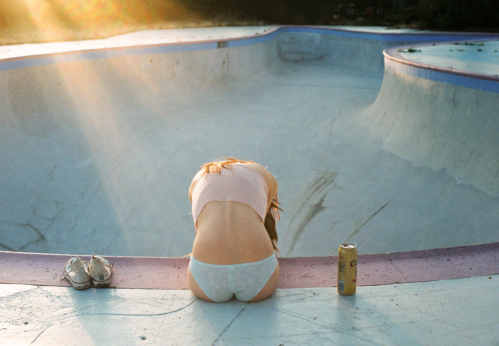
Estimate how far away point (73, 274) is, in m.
2.65
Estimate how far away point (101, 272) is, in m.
2.69
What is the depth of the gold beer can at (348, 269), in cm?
243.9
